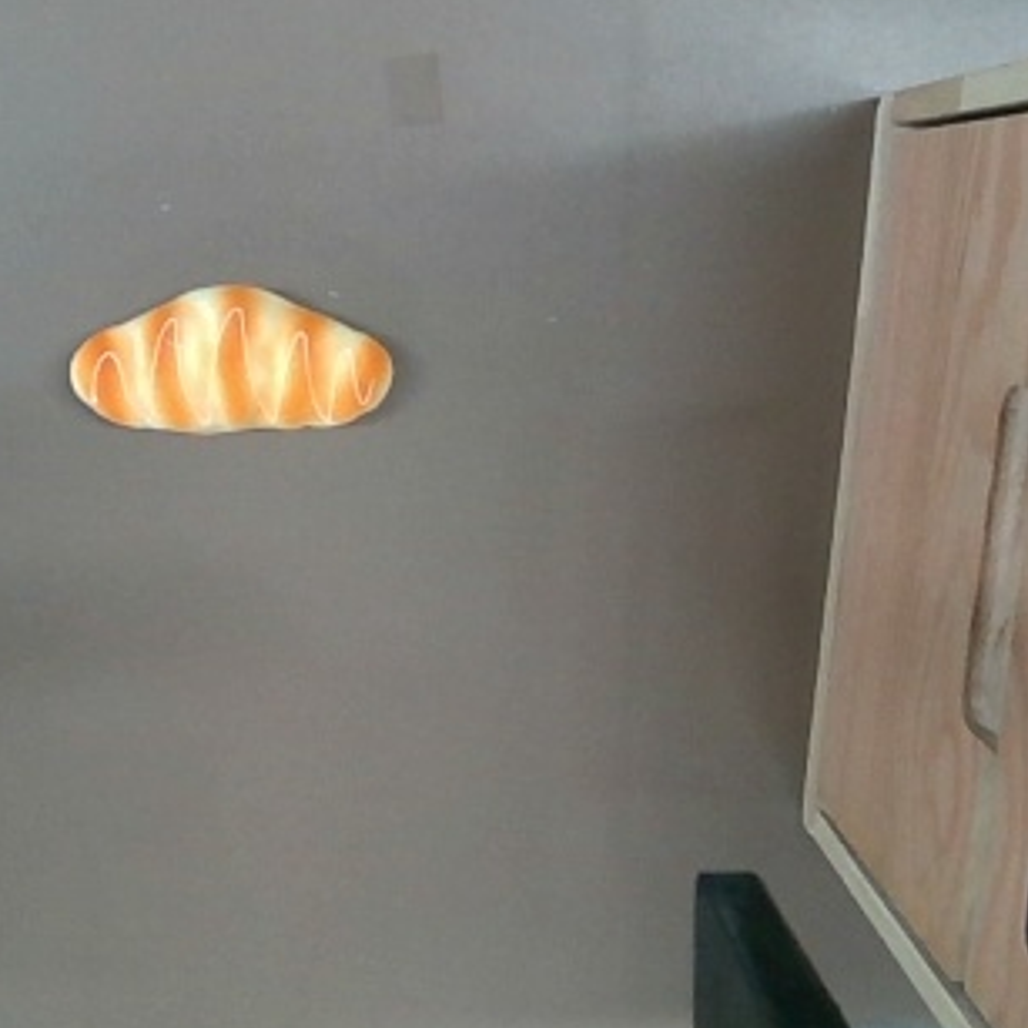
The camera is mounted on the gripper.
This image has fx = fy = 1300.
### Tell me how wide the roll @ x=232, y=366 is. I need it in cm.
6

### how long the roll @ x=232, y=366 is (cm)?
14

### Checking: how far is the top drawer @ x=996, y=604 from my camera right now (cm)?
44

### The roll @ x=232, y=366 to the top drawer @ x=996, y=604, how far (cm)?
30

